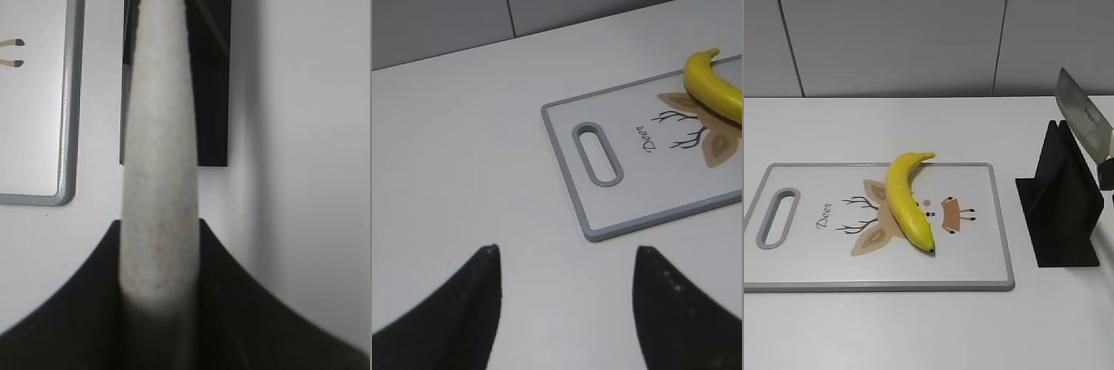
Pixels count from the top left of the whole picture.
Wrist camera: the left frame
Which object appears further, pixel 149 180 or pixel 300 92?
pixel 300 92

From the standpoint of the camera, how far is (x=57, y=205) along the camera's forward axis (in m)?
0.277

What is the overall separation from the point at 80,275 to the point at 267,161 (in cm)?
20.9

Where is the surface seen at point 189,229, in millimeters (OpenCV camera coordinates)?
(1, 10, 90)

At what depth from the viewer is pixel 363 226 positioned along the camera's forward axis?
0.273 meters

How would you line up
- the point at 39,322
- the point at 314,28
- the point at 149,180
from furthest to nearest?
1. the point at 314,28
2. the point at 149,180
3. the point at 39,322

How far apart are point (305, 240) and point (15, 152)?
220mm

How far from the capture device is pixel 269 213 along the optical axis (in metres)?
0.275

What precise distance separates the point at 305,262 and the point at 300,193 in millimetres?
48

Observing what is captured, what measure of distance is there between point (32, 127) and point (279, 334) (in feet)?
0.841

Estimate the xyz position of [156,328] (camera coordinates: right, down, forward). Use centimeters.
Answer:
(-0.6, 3.2, 8.5)

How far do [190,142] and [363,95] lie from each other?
22.2cm

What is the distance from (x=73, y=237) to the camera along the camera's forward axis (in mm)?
282

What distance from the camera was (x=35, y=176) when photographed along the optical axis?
0.907ft

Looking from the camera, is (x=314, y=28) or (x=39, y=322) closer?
(x=39, y=322)

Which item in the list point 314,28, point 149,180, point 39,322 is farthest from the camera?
point 314,28

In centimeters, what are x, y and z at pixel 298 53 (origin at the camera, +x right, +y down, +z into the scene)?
(8.0, -9.4, 27.2)

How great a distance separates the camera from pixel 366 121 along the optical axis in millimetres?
271

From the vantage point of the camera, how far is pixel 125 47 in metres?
0.272

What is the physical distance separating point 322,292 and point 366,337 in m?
0.042

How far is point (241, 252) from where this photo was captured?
277 millimetres

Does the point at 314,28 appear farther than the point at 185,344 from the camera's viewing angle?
Yes

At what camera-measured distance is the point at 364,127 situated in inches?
10.67
